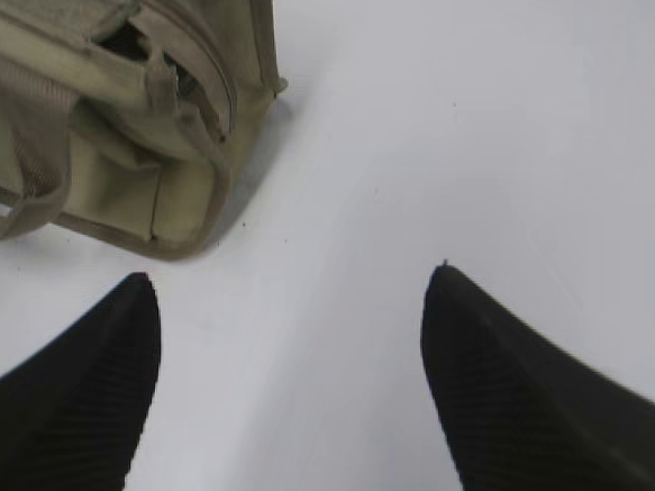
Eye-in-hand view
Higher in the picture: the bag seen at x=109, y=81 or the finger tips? The bag seen at x=109, y=81.
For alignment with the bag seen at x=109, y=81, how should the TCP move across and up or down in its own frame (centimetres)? 6.8 cm to the left / 2.7 cm up.
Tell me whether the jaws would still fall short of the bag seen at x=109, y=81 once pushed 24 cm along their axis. No.
